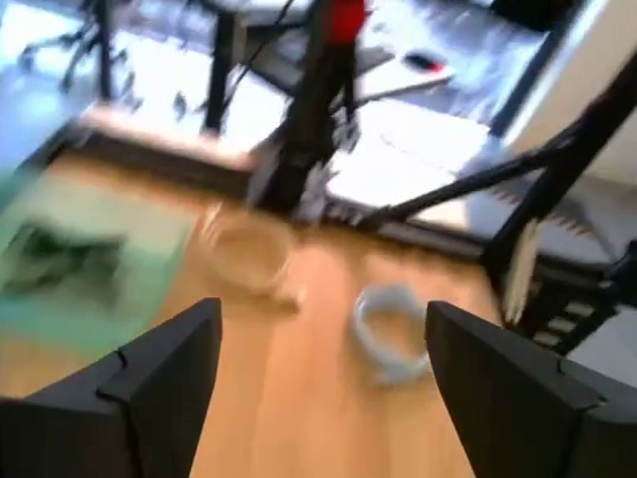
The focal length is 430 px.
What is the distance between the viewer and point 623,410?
0.060m

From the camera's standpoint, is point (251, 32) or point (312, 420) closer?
point (312, 420)

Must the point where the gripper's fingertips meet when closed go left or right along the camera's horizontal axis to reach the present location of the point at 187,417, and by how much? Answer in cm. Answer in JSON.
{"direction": "left", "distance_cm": 2.6}

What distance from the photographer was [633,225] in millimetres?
3137

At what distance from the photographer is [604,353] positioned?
2.059 metres

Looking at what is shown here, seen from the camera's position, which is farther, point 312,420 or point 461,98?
point 461,98

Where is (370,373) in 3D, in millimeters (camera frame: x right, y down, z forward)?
(61, 161, 517)

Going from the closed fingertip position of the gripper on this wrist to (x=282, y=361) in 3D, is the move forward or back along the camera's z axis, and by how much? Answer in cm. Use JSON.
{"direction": "forward", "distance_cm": 38.2}

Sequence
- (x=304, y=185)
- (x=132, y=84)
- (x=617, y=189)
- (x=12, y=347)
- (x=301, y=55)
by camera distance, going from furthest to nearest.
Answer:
(x=617, y=189) → (x=132, y=84) → (x=304, y=185) → (x=301, y=55) → (x=12, y=347)

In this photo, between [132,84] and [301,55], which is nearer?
[301,55]

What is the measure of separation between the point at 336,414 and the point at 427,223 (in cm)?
40.9

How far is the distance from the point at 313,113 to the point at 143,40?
9.373 feet

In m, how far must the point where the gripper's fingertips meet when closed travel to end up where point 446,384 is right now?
0.033

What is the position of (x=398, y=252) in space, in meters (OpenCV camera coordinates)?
(0.128, 0.023, 0.710)

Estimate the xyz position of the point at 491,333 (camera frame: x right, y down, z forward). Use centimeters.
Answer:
(3.4, 1.9, 8.6)

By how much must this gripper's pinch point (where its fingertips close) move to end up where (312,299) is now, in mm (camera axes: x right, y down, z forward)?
(-10, 61, 468)

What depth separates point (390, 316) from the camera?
59.7 cm

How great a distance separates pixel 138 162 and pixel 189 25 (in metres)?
2.537

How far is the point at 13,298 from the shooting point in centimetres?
43.3

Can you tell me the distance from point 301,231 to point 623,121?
1.457ft

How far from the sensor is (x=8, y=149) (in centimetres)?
190.9

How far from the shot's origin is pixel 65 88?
2501 mm

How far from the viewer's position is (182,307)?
505 mm

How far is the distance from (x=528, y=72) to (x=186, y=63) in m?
2.555

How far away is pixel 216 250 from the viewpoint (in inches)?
23.08

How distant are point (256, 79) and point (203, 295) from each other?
0.673m

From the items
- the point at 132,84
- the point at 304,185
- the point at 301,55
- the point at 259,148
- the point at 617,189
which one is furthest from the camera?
the point at 617,189
